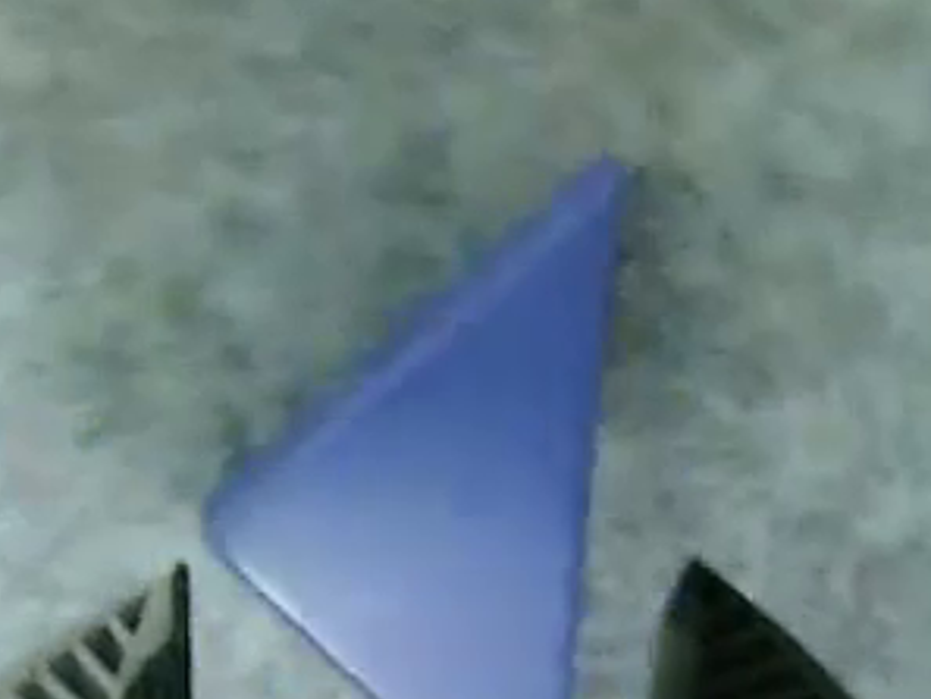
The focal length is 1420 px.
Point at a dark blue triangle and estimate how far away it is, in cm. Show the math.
Pixel: (449, 493)
Opposite edges: (234, 472), (587, 508)
Span in the image = sqrt((587 - 234)^2 + (508 - 472)^2) = 355 px
True span ≈ 3.5 cm
Depth = focal length * true span / span in the image = 1420 * 3.5 / 355 = 14.0 cm
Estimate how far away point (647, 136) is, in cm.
13.8
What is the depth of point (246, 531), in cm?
13.8
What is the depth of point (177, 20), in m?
0.141
